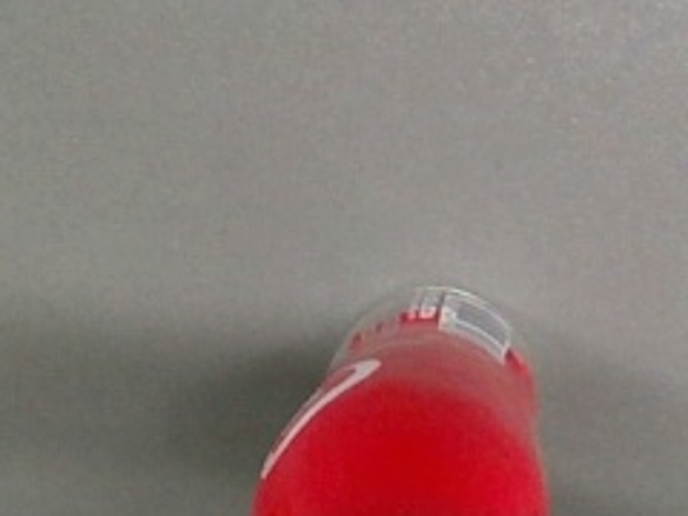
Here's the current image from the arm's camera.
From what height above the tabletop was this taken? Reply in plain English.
The camera is at 287 mm.
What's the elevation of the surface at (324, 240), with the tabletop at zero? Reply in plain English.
Its height is 0 mm.
